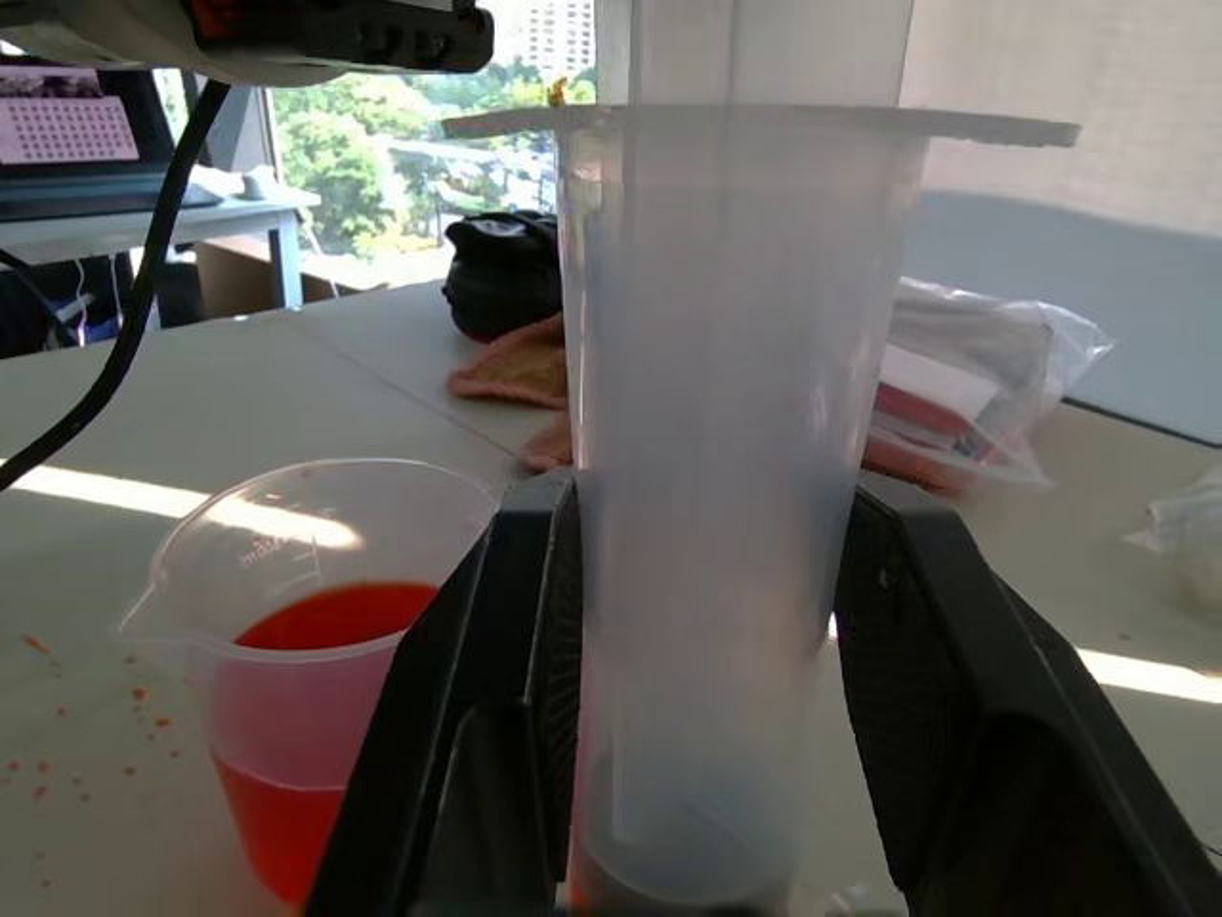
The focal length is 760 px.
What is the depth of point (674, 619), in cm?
8.7
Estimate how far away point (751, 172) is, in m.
0.068
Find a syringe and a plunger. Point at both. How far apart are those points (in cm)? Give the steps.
Syringe: pixel (736, 478), depth ≈ 7.9 cm
Plunger: pixel (764, 48), depth ≈ 6.8 cm
Offset across the image ≈ 3.9 cm
Depth offset = 7.9 − 6.8 = 1.1 cm
Distance = √(offset across the image² + depth offset²) = √(3.9² + 1.1²) = 4.1 cm
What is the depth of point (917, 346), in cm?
52.0
